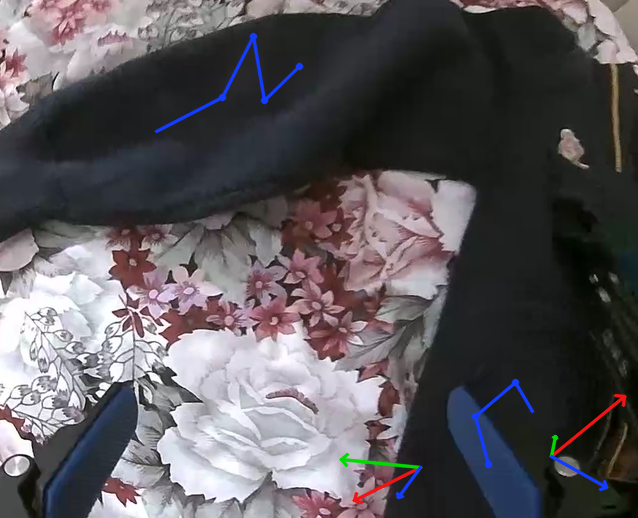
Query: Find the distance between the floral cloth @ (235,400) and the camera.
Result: approximately 15.2 centimeters
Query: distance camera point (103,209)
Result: approximately 14.7 centimeters
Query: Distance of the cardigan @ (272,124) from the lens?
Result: approximately 15.4 centimeters
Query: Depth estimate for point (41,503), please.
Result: approximately 4.8 centimeters
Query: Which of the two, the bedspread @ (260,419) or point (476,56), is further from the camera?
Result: point (476,56)
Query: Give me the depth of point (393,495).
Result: approximately 14.6 centimeters
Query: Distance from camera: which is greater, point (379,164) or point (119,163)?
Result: point (379,164)
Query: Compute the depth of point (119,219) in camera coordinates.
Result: approximately 15.0 centimeters
